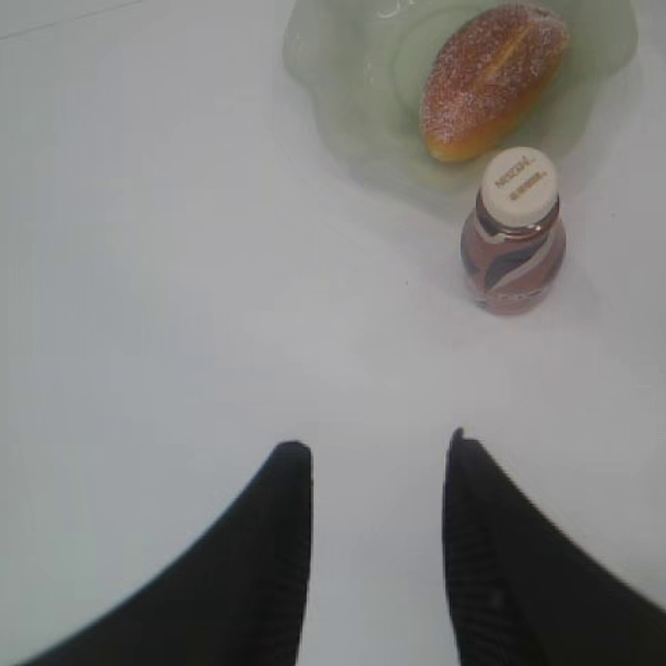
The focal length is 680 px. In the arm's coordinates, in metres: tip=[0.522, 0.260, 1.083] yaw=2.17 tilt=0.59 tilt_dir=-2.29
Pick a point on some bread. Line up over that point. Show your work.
Bread: at (494, 68)
Spot straight below the gripper: (452, 462)
Offset right in the picture ≈ 0.030 m
Offset up in the picture ≈ 0.230 m
Picture right, in the arm's axes = (cos(yaw), sin(yaw)) = (cos(2.17), sin(2.17)) = (-0.564, 0.826)
Picture up, in the arm's axes = (-sin(yaw), cos(yaw)) = (-0.826, -0.564)
Move = offset right × picture right + offset up × picture up = 0.030 × (-0.564, 0.826) + 0.230 × (-0.826, -0.564) = (-0.207, -0.105) m
Goal = tip + move = (0.522, 0.260) + (-0.207, -0.105) = (0.315, 0.155) m
Distance to move = √((-0.207)² + (-0.105)²) = 0.232 m
Lined up before the move (within 0.02 m)? 0.232 ≥ 0.02, so no
